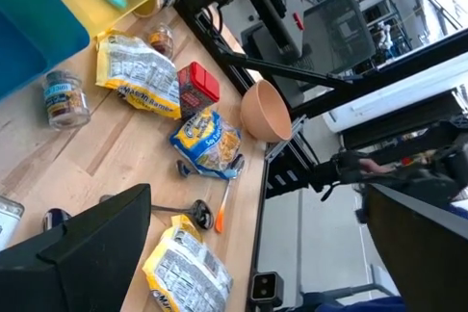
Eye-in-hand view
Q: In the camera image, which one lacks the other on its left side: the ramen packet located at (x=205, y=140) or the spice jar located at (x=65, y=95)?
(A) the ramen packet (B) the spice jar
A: (B)
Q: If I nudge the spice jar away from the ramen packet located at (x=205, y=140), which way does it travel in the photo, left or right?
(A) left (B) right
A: (A)
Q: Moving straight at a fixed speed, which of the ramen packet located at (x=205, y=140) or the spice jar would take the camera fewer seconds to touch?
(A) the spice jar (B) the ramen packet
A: (A)
